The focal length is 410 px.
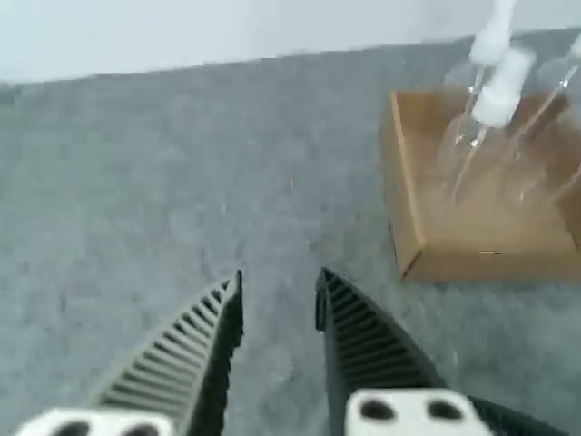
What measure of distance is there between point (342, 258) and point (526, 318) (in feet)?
0.455

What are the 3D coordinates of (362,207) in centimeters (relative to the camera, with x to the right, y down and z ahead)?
(6.6, -1.2, 36.4)

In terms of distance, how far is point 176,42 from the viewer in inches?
18.55

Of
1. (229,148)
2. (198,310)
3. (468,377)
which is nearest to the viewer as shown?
(198,310)

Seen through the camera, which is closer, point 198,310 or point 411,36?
point 198,310

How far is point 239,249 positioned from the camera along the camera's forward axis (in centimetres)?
33.9

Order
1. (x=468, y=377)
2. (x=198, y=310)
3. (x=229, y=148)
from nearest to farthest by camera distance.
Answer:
(x=198, y=310)
(x=468, y=377)
(x=229, y=148)

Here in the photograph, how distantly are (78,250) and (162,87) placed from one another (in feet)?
0.697

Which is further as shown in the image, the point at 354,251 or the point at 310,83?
the point at 310,83

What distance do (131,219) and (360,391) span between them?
0.320 m

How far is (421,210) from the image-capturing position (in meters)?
0.362

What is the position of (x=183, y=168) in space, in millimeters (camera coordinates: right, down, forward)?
(-101, -51, 394)

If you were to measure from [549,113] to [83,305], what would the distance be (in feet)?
1.438

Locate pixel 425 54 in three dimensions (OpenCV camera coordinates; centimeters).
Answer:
(16.7, -20.5, 50.4)

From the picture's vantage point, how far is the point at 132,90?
0.458 m

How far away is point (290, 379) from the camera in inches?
10.82

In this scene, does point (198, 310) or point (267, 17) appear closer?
point (198, 310)

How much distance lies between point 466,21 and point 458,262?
1.214 ft

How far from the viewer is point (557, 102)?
14.73 inches

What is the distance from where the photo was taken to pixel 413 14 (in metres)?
0.502

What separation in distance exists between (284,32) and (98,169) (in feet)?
0.872

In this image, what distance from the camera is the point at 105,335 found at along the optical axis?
0.301 m

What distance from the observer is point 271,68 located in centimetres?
48.0
